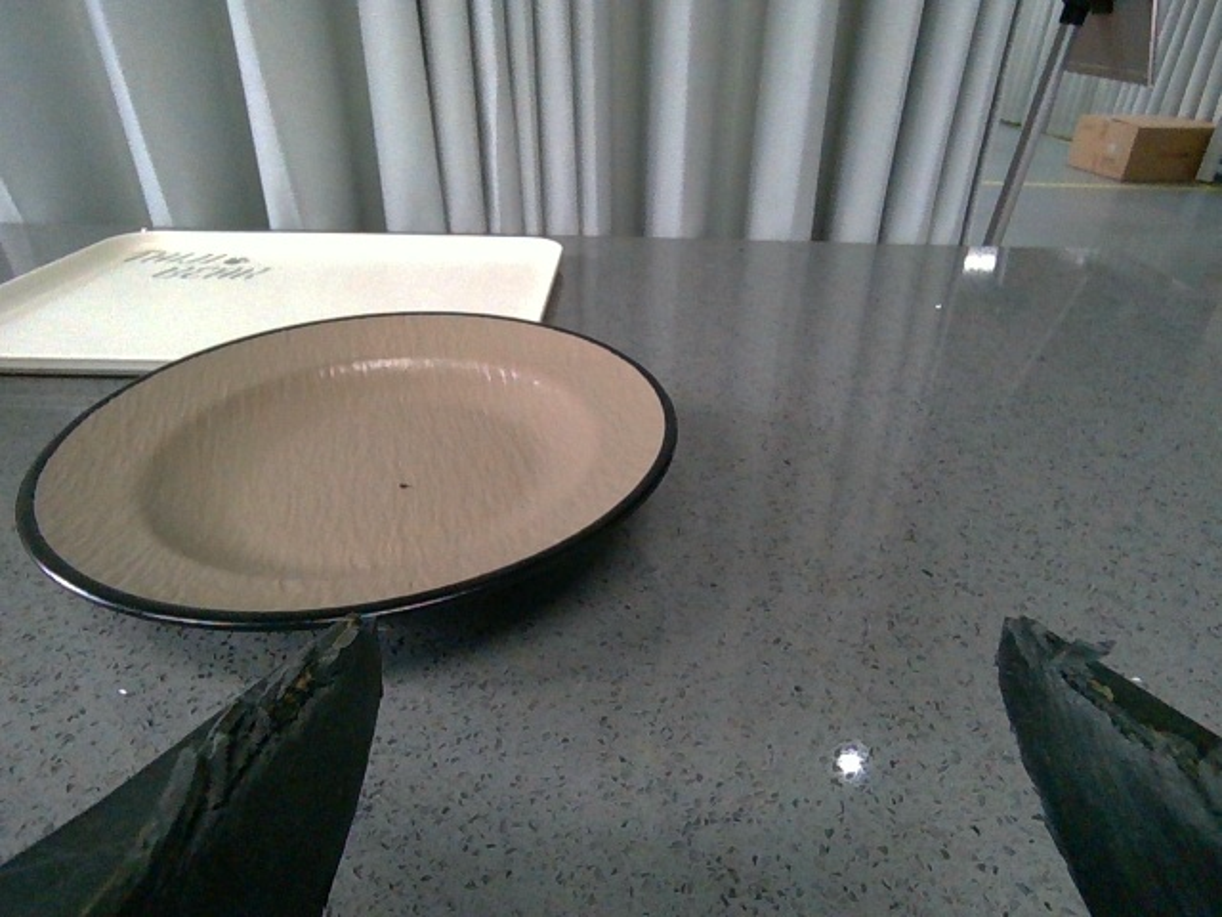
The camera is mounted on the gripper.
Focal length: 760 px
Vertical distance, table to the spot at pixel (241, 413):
33 mm
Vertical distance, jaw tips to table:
106 mm
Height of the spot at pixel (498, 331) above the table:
48 mm
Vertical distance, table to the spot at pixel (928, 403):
0 mm
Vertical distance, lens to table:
177 mm
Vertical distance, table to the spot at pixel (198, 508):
26 mm
